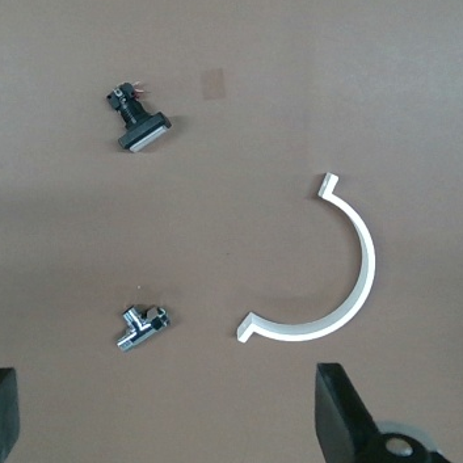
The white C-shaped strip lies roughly 38.9 cm from the fingertips.
